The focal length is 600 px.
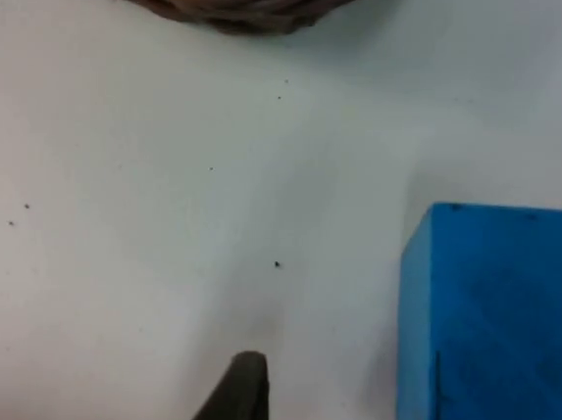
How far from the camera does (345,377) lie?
155 millimetres

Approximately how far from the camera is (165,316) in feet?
0.534

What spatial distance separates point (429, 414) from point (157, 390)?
76 millimetres

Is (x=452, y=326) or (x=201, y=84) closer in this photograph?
(x=452, y=326)

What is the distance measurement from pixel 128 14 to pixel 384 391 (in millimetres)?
137

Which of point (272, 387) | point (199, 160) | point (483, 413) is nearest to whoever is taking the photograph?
point (483, 413)

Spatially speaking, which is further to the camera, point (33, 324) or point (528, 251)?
point (33, 324)

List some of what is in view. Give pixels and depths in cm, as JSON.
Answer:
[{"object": "blue cube", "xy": [500, 322], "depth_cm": 10.9}]

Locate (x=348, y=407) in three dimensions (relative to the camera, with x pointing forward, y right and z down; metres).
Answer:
(0.152, 0.017, 0.051)

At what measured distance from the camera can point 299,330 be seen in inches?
6.27

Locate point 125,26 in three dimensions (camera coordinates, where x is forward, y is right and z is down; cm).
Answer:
(19.1, -4.9, -5.7)

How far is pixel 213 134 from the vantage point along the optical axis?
17.8cm

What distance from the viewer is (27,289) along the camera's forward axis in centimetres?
16.7

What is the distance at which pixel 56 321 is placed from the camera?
164 mm

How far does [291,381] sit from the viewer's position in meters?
0.155

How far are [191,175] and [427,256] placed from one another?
0.079 metres

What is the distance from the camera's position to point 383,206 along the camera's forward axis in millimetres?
169

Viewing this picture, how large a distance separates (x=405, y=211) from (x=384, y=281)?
0.069ft
